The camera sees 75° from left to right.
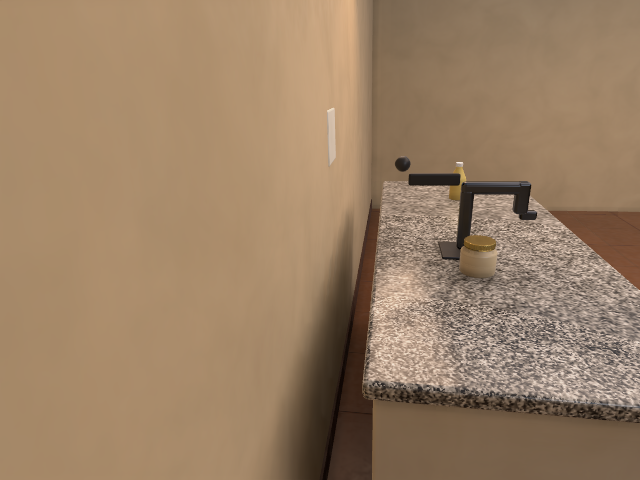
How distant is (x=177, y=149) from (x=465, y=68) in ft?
14.667

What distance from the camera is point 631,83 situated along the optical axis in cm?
406.6

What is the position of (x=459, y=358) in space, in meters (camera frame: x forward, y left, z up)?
(0.852, -0.286, -0.243)

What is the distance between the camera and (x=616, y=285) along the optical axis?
1.114 meters

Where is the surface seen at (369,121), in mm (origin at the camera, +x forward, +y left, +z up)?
(4112, -490, 1173)

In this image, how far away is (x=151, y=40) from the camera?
15.36 inches

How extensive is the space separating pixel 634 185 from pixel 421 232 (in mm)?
4132

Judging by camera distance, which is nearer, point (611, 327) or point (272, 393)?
point (272, 393)

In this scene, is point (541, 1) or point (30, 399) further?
point (541, 1)

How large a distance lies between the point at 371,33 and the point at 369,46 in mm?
377

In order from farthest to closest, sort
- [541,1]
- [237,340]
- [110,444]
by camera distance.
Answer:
[541,1]
[237,340]
[110,444]

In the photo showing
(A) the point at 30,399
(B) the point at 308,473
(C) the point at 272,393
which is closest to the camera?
(A) the point at 30,399

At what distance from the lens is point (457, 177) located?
1299 millimetres

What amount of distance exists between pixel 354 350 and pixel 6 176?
2.263m

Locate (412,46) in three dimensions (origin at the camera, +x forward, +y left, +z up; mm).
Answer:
(4261, -949, 1985)

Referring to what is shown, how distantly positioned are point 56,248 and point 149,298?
124 mm

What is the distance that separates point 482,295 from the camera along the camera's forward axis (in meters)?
1.090

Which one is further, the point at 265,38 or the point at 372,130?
the point at 372,130

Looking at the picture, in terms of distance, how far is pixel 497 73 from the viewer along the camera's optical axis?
422.4 cm

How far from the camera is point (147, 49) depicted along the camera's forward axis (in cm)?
38.4

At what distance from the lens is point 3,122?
0.244m

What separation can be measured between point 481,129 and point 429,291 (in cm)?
384.6

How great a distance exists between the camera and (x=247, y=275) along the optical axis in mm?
672
